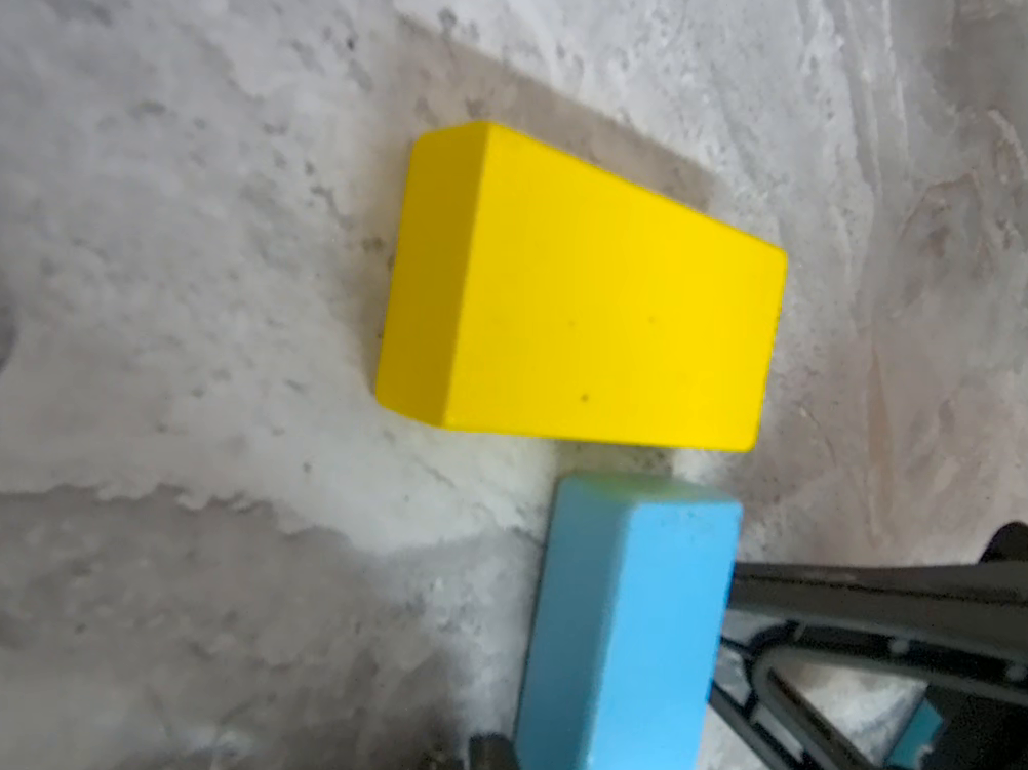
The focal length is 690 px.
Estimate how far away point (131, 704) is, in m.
0.070
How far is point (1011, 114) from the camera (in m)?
0.186
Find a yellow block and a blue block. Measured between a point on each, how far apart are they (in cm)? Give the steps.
Yellow block: at (583, 309), depth ≈ 8.0 cm
Blue block: at (644, 535), depth ≈ 9.0 cm
Difference across the image ≈ 2.9 cm
Depth difference = 9.0 − 8.0 = 1.0 cm
Straight-line distance = √(difference across the image² + depth difference²) = √(2.9² + 1.0²) = 3.1 cm
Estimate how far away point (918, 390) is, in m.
0.176
